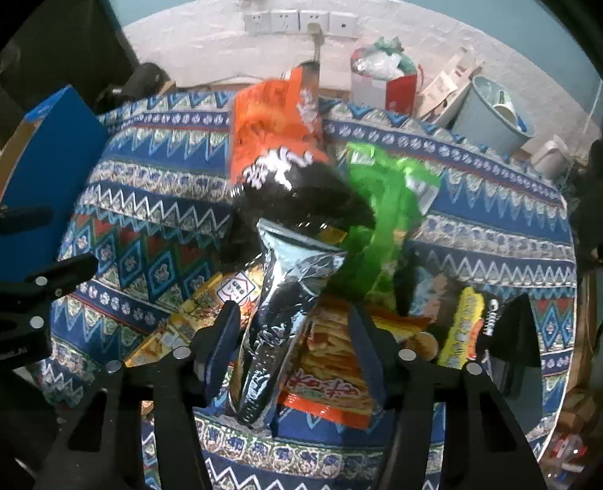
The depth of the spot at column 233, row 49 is 59.5cm.
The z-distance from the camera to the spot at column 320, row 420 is 14.4cm.
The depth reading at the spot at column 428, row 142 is 19.8cm.
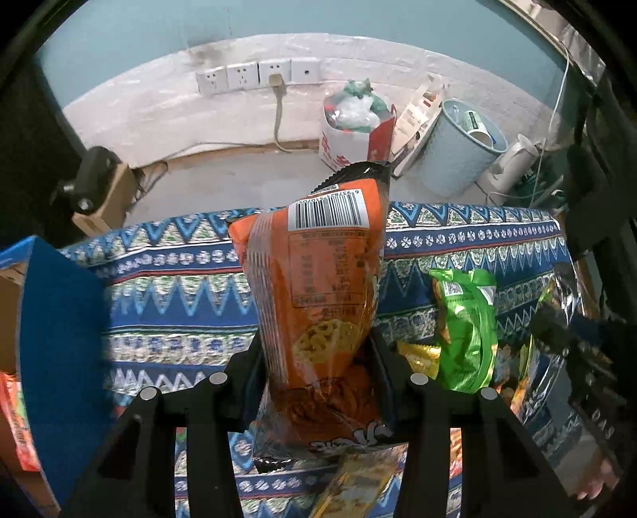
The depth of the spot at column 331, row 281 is 8.8cm.
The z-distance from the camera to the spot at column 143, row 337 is 16.5cm.
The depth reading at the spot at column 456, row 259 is 22.6cm.
